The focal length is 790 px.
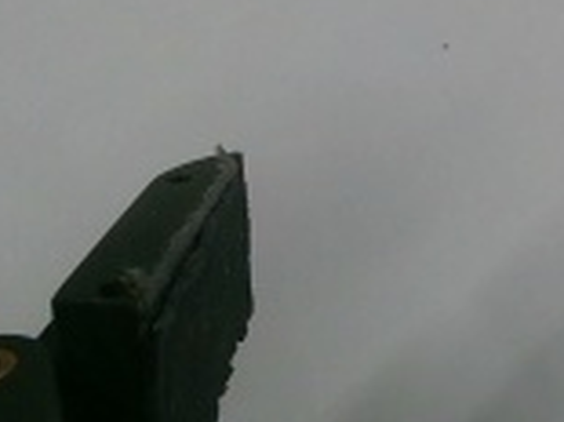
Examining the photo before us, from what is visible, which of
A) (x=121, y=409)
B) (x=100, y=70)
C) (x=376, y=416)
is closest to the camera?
(x=121, y=409)

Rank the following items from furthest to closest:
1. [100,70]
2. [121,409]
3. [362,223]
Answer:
[100,70] > [362,223] > [121,409]

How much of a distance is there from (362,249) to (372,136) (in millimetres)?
28

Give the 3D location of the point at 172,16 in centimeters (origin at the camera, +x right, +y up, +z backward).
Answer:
(-2.5, 4.6, -18.8)

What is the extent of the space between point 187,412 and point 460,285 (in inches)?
3.21

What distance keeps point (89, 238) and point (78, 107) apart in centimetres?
3.3

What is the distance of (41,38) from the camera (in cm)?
18.5

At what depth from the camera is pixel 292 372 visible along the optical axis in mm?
142

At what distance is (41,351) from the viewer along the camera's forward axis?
0.243ft

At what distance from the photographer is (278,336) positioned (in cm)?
14.6

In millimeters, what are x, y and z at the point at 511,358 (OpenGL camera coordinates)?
(42, -27, -142)

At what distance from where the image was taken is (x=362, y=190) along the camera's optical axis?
6.38 inches

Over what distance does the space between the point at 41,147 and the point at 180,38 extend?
0.130ft

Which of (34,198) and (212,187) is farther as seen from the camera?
(34,198)

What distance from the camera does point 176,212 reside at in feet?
0.286

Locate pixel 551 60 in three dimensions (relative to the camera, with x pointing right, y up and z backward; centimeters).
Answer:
(6.4, 3.6, -18.0)

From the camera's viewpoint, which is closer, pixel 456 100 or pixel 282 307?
pixel 282 307

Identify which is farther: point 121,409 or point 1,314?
point 1,314

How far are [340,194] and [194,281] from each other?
0.083 meters

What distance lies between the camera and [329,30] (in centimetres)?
18.5

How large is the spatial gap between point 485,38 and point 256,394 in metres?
0.100

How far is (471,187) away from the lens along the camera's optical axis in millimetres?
162

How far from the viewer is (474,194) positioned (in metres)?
0.160
